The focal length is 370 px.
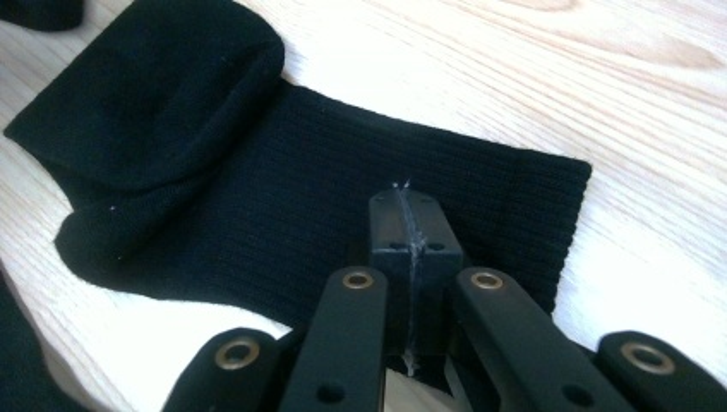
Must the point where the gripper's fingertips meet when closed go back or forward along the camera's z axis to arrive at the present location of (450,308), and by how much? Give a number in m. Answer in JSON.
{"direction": "back", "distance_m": 0.035}

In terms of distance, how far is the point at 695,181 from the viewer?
112 millimetres

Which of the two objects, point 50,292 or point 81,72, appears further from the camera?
point 81,72

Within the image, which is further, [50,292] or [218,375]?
[50,292]

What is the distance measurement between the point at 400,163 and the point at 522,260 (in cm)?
4.1

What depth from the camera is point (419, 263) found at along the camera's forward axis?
0.076 meters

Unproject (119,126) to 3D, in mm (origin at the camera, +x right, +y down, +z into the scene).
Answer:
(-81, -26, 123)

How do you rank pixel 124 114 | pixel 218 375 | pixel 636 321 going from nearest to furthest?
pixel 218 375 → pixel 636 321 → pixel 124 114

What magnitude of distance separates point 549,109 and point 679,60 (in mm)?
48

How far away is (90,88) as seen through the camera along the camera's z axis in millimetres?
131

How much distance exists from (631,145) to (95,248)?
0.163 meters

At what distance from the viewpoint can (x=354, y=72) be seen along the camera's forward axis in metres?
0.137

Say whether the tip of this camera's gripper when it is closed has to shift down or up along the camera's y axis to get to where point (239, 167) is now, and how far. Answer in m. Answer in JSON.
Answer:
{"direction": "up", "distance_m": 0.018}

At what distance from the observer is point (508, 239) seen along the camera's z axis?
0.094m

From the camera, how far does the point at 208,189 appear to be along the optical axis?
118mm

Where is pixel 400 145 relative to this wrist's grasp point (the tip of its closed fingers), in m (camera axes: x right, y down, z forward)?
(0.003, -0.025, 0.003)

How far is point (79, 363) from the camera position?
0.112 m

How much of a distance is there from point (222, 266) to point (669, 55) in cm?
16.5

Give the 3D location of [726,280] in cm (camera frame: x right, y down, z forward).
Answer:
(10.0, 2.1, 10.3)

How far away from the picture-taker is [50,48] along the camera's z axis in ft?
0.513

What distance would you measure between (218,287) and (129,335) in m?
0.031

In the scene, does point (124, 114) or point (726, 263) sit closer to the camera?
point (726, 263)

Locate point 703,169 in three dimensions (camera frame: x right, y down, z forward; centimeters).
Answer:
(10.4, -1.1, 11.3)

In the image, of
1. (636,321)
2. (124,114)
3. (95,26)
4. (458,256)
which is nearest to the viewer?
(458,256)

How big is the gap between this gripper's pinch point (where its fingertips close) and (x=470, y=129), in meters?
0.044

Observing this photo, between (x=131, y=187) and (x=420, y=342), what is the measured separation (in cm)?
9.0

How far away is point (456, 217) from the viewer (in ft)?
0.314
